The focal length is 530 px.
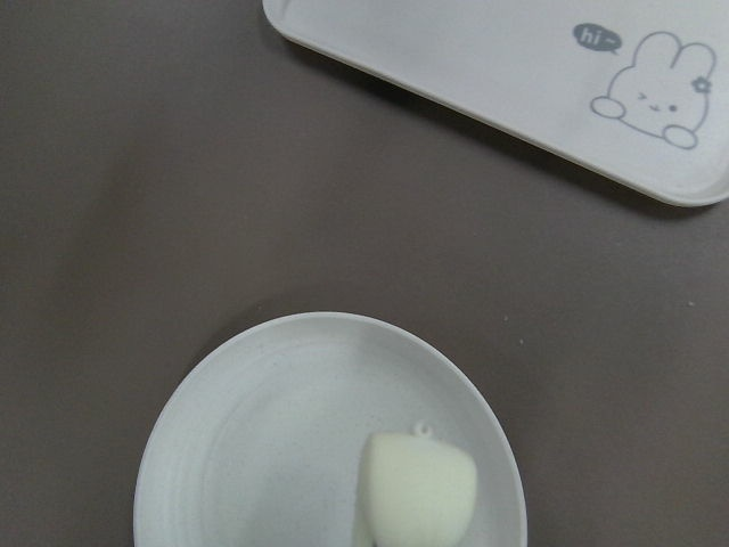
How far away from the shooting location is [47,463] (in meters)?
0.316

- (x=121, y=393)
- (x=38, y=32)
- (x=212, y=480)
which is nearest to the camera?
(x=212, y=480)

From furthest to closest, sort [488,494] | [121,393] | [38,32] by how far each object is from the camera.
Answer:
[38,32]
[121,393]
[488,494]

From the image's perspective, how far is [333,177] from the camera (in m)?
0.320

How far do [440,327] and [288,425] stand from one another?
0.100 m

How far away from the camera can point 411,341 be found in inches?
10.49

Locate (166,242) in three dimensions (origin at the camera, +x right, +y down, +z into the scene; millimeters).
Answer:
(-125, -19, 330)

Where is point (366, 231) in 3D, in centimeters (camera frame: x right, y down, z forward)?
(0.0, -2.3, 30.9)

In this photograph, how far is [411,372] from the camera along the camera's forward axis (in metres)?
0.277

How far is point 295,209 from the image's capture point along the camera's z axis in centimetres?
31.9

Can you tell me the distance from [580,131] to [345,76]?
14.5 cm

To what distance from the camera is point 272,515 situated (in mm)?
283

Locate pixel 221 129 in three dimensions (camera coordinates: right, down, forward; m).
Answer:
(-0.093, -0.092, 0.339)

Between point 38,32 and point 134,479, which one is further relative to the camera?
point 38,32

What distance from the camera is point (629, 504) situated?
0.260 m

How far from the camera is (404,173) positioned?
1.024 ft

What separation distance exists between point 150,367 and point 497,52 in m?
0.280

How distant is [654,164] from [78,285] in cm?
35.0

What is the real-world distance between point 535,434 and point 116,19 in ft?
1.260

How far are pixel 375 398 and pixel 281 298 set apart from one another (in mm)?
80

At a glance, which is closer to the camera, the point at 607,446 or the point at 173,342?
the point at 607,446

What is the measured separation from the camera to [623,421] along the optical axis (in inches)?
10.54
